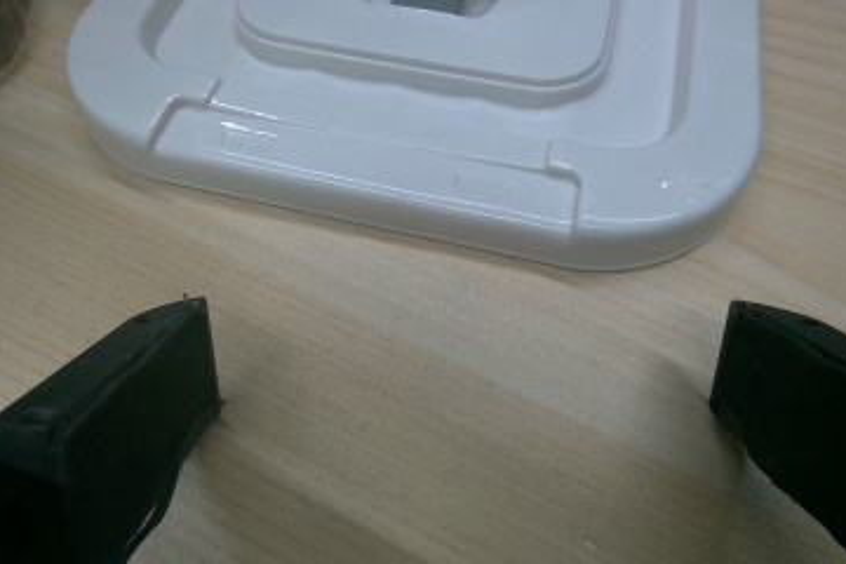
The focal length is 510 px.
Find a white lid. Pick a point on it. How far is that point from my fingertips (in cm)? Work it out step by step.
Where the fingertips would meet: pixel (457, 311), depth ~ 11.2 cm
White lid: pixel (426, 130), depth ~ 11.9 cm
Ahead = object depth - fingertip depth = 11.9 - 11.2 = 0.7 cm
Right of the fingertips ~ -0.7 cm
Down from the fingertips ~ -4.2 cm
Total distance = sqrt(ahead**2 + right**2 + down**2) = sqrt(0.7**2 + (-0.7)**2 + (-4.2)**2) = 4.3 cm
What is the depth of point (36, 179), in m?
0.123
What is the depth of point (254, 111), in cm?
11.7
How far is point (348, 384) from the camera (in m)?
0.099
